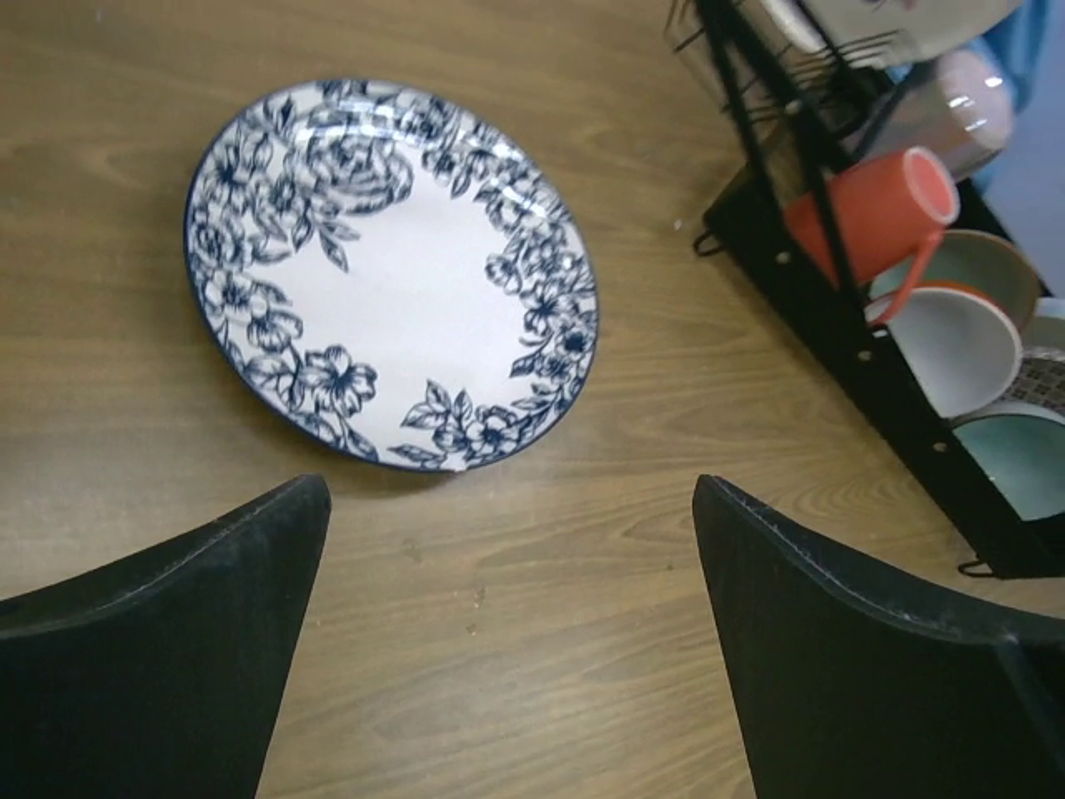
The estimated width of the patterned plate located at [390, 270] is 21.1 cm.
The 3D distance between the patterned plate located at [390, 270] and the orange mug located at [896, 200] comes to 33.4 cm.
The distance from the camera to the patterned plate located at [390, 270] is 33.9 cm.
